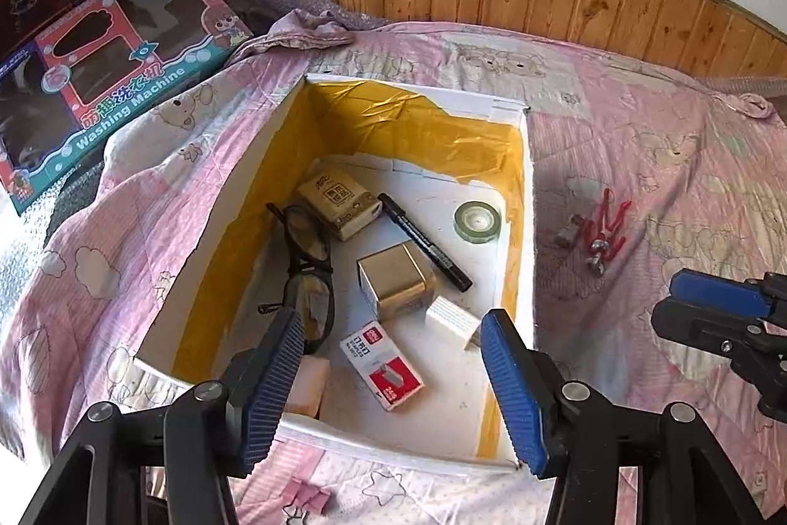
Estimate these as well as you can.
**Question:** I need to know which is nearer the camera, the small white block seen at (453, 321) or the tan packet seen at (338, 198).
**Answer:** The small white block.

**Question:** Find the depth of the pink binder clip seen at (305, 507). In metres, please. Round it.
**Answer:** About 0.22 m.

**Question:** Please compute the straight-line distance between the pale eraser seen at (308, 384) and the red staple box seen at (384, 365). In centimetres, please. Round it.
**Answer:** About 6 cm.

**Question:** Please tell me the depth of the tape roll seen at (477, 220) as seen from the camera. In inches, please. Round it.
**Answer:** About 16 in.

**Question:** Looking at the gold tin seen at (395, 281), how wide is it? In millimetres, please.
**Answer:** About 55 mm.

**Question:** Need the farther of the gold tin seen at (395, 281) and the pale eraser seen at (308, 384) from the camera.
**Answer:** The gold tin.

